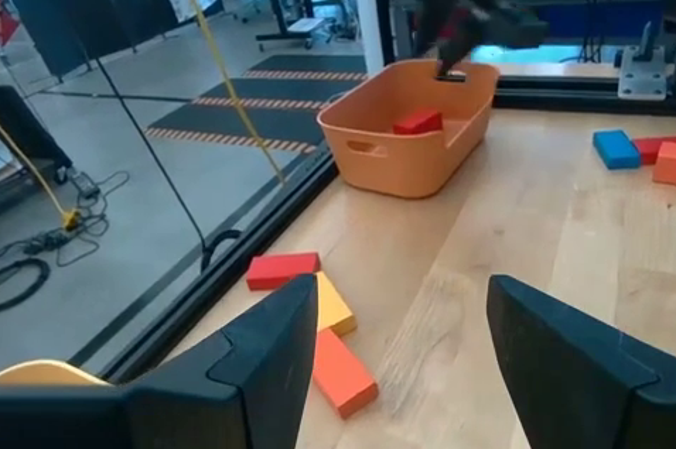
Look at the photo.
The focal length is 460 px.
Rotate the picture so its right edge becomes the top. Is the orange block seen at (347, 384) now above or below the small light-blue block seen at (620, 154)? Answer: Below.
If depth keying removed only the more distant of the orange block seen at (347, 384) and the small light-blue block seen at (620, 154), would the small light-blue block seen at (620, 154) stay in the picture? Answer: No.
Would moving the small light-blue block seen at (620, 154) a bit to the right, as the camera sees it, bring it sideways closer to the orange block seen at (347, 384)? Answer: No.
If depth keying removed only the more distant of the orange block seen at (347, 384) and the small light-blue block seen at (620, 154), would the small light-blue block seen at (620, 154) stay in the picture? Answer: No.
